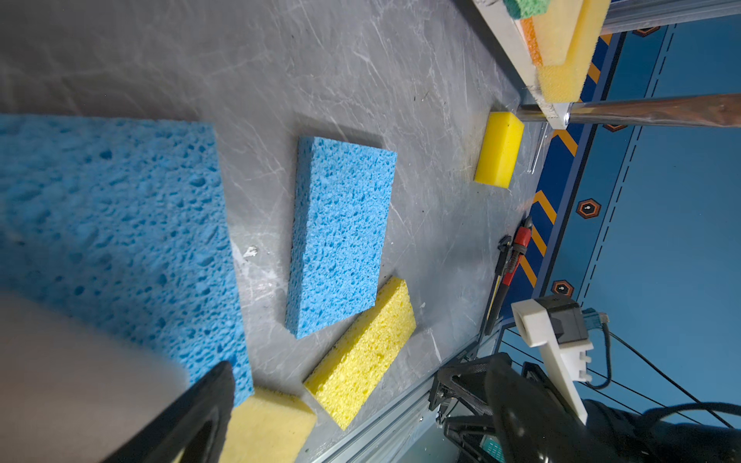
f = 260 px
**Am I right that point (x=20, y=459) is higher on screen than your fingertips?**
No.

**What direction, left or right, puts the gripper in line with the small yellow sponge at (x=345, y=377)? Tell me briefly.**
Left, no doubt.

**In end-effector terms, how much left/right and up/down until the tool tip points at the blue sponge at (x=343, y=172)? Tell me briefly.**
Shift it 0.9 cm to the left and 4.4 cm up.

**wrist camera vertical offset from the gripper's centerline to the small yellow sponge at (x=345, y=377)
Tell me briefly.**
It's 11.6 cm down.

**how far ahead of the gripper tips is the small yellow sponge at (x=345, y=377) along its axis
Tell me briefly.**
8.1 cm more.

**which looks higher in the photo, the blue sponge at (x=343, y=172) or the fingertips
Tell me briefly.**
In the photo, the blue sponge at (x=343, y=172) appears higher than the fingertips.

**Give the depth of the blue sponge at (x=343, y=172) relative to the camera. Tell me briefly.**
Depth: 16.1 cm.

